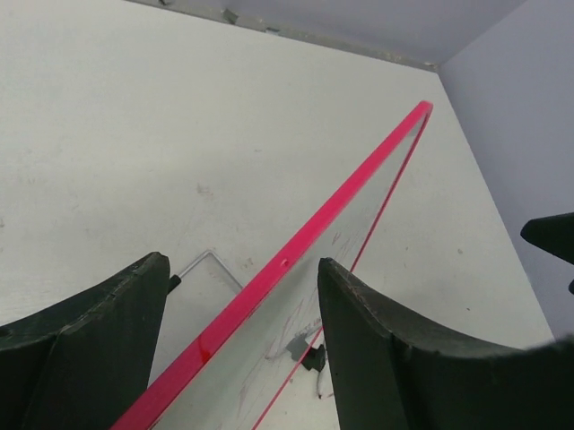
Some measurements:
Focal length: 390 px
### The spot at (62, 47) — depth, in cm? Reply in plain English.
Measured from the camera, the spot at (62, 47) is 39.6 centimetres away.

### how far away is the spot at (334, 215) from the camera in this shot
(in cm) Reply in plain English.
From the lens, the spot at (334, 215) is about 14.5 centimetres away.

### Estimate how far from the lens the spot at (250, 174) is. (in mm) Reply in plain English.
The distance from the camera to the spot at (250, 174) is 477 millimetres.

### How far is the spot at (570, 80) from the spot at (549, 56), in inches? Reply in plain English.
As the crow flies, the spot at (570, 80) to the spot at (549, 56) is 2.4 inches.

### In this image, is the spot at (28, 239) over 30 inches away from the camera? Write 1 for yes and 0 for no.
0

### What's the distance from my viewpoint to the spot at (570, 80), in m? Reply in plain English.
The distance between the lens and the spot at (570, 80) is 0.729 metres.

